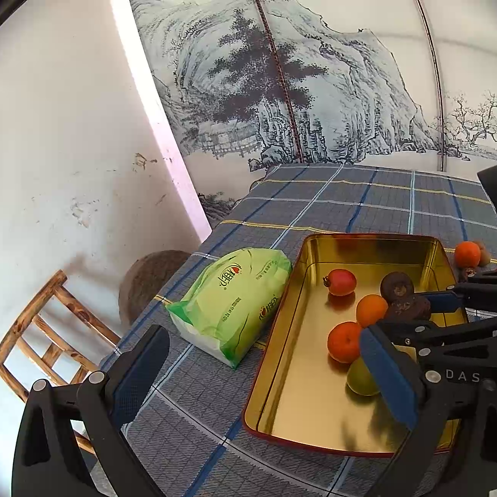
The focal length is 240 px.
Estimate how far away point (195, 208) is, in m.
1.06
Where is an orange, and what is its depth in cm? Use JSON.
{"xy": [372, 307], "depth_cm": 20.7}
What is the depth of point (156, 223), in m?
0.92
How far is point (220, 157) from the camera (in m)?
0.84
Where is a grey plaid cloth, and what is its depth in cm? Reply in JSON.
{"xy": [188, 435], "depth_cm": 17.2}
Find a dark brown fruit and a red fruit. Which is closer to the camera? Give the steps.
Dark brown fruit: at (396, 285), depth ≈ 22.4 cm
Red fruit: at (341, 282), depth ≈ 25.2 cm
Compare the depths: 22.4 < 25.2
Closer: dark brown fruit
